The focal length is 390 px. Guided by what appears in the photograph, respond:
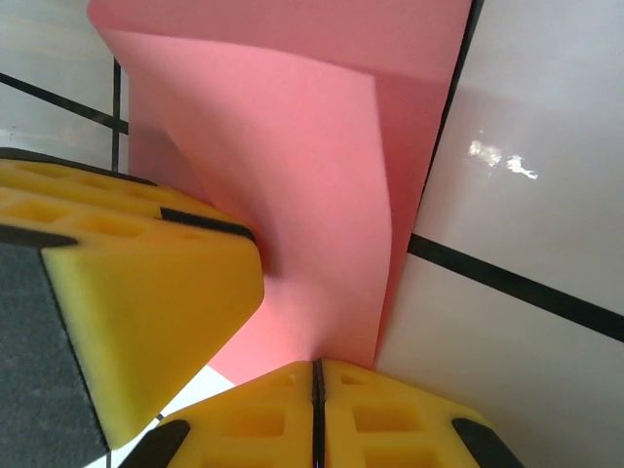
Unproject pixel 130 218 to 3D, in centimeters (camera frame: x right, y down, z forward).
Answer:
(-3.4, -0.4, 7.2)

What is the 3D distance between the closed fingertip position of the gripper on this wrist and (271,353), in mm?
14

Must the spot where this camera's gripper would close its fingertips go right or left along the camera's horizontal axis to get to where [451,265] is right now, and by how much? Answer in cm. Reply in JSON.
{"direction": "right", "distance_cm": 2.4}

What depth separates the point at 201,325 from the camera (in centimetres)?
7.2

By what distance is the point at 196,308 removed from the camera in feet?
0.231

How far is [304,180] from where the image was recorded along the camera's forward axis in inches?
3.06

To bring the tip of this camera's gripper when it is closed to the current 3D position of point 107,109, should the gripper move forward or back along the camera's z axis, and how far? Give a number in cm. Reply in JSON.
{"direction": "forward", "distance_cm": 3.1}

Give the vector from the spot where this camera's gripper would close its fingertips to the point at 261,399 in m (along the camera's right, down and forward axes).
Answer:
(-0.011, -0.005, -0.022)

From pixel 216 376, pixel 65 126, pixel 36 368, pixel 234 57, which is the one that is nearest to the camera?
pixel 36 368

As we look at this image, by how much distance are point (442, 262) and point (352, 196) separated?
2.1 cm

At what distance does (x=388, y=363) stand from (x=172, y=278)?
4.8cm

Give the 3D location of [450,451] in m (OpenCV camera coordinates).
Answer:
(0.020, 0.030, 0.054)

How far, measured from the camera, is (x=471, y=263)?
0.227 feet

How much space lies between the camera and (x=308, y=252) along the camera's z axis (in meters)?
0.083

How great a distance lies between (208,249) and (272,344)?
0.037m

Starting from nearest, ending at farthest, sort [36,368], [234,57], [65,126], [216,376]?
[36,368] → [234,57] → [216,376] → [65,126]

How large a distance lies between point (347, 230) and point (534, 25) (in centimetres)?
4.4

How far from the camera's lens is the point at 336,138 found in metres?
0.072

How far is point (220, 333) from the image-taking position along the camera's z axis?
76mm

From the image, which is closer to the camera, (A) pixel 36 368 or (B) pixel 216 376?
(A) pixel 36 368

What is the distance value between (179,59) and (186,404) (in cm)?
10.9

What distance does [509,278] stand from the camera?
66 mm

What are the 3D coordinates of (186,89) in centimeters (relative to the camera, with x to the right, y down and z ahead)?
(-2.8, -3.4, 8.6)

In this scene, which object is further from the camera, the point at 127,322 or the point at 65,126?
the point at 65,126

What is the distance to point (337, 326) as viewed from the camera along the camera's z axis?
8.4 cm

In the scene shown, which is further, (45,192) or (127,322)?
(45,192)

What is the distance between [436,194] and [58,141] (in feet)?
0.477
